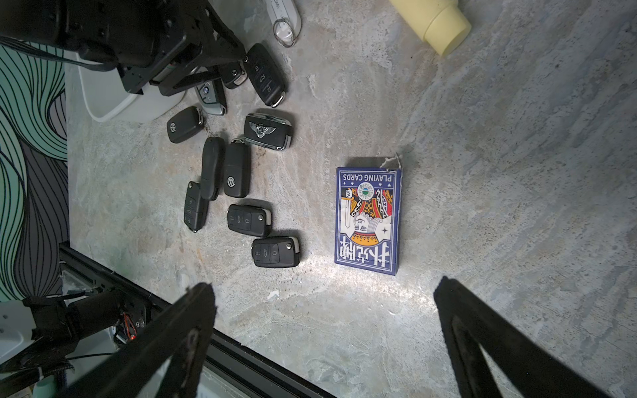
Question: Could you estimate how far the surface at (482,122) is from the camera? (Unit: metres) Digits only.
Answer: 0.188

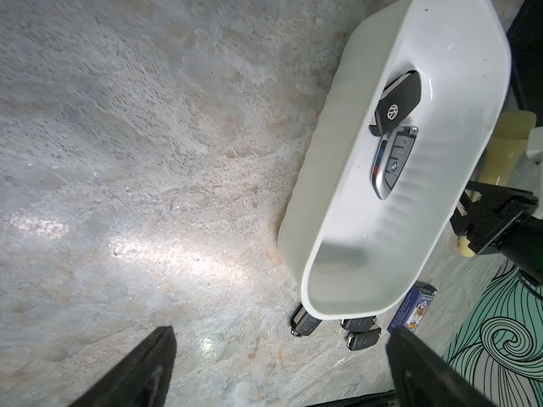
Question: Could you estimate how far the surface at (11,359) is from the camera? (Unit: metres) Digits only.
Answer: 0.155

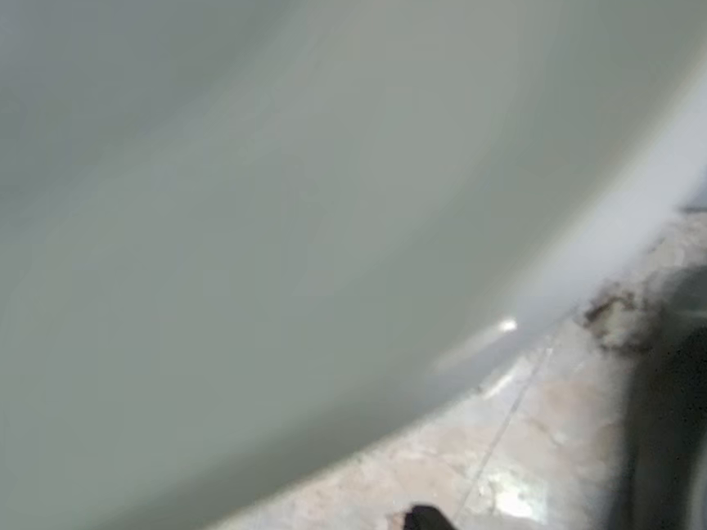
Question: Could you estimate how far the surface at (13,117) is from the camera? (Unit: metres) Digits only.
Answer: 0.081

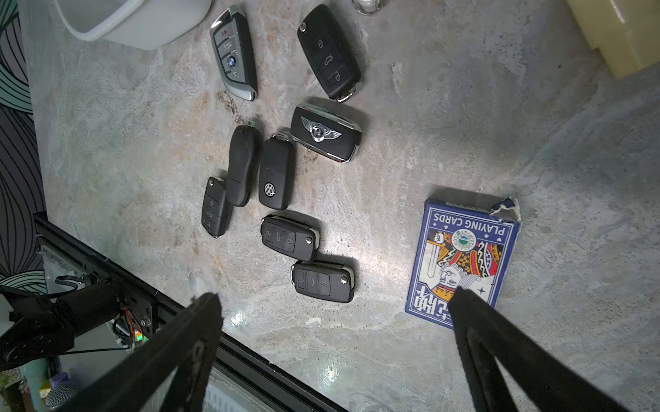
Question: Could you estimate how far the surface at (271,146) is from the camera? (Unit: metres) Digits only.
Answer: 0.222

